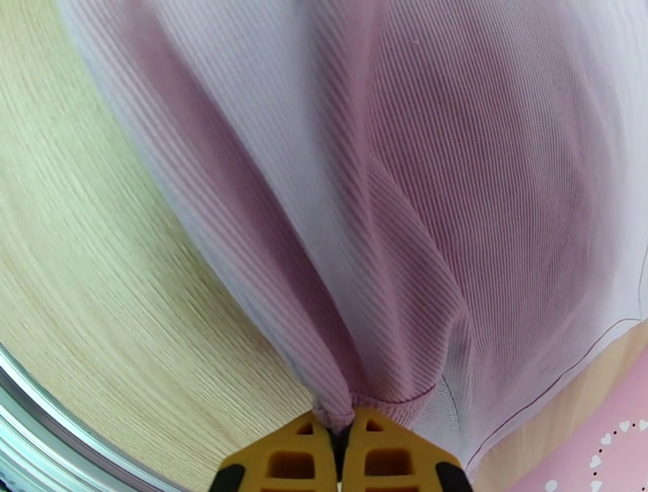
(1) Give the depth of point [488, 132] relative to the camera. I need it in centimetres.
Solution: around 9.6 cm
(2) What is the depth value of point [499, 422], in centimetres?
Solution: around 19.4 cm
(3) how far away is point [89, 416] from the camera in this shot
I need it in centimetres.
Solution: around 9.6 cm
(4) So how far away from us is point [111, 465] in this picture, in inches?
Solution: around 4.5 in
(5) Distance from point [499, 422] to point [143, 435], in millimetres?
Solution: around 217 mm
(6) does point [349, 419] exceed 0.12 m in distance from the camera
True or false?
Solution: false
